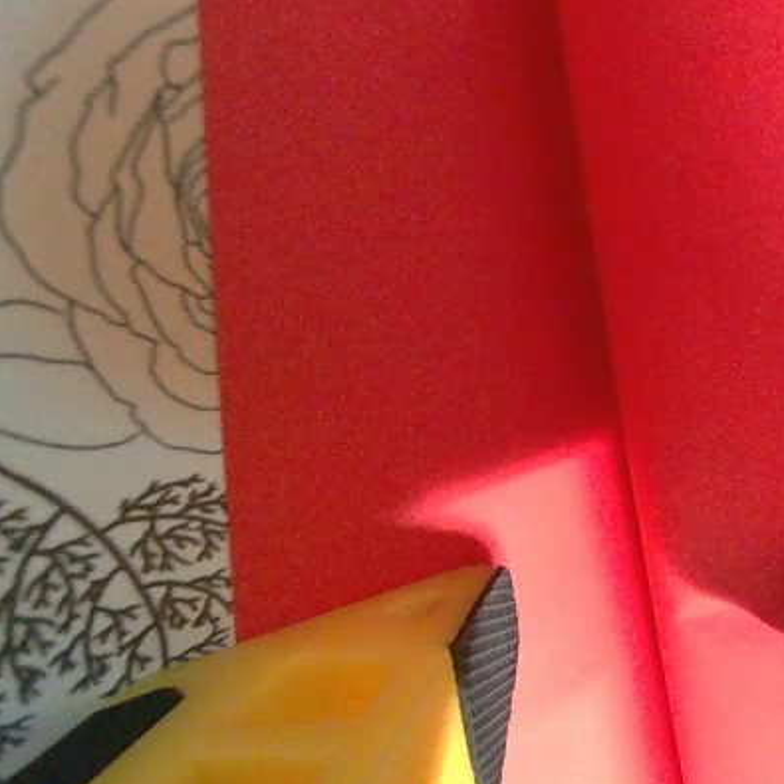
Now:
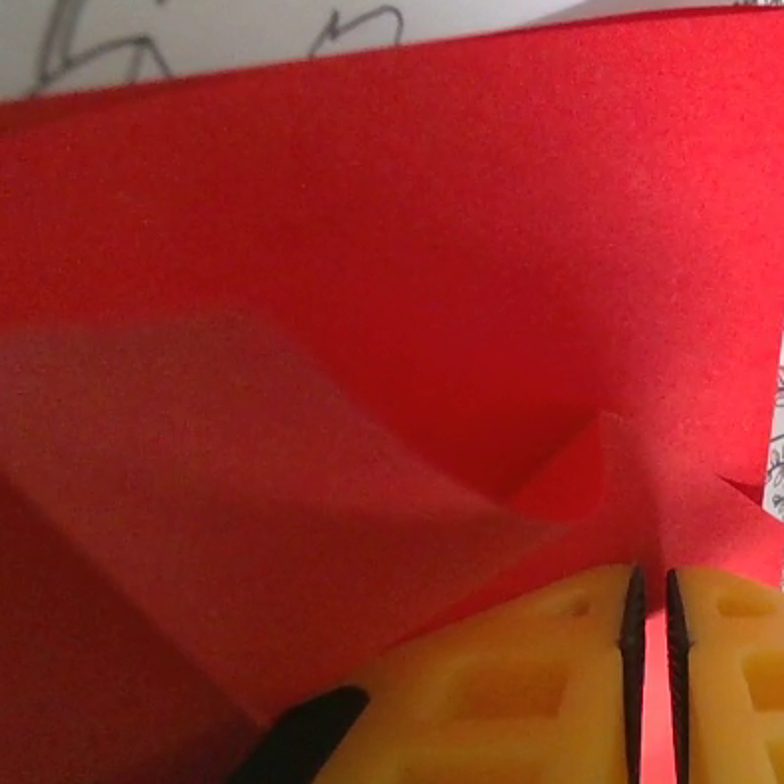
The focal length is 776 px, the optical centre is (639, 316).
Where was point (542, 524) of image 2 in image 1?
moved
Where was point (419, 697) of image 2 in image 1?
on the gripper
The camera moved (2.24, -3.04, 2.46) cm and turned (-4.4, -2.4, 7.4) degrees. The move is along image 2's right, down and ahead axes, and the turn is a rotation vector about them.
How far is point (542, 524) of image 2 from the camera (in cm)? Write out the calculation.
In image 1: it moved, so can't triangulate
Depth ≈ 7.6 cm
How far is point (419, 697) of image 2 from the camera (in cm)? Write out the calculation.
In image 1: it moves with the camera, so can't triangulate
Depth ≈ 6.2 cm
